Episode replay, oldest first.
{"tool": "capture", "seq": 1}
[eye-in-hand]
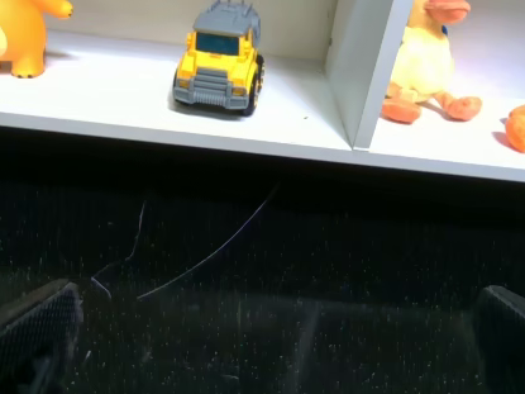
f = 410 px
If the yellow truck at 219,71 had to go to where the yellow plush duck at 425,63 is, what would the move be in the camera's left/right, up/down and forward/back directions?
0.170 m to the right, then 0.022 m up, then 0.053 m forward
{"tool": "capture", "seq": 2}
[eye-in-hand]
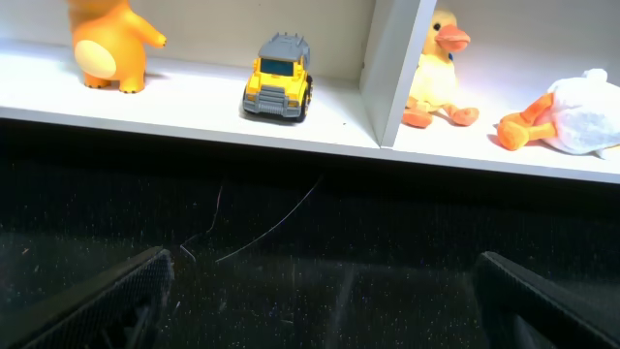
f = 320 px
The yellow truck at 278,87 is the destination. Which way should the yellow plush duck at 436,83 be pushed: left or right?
left
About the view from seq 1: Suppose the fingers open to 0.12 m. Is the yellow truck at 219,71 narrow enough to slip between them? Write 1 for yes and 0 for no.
1
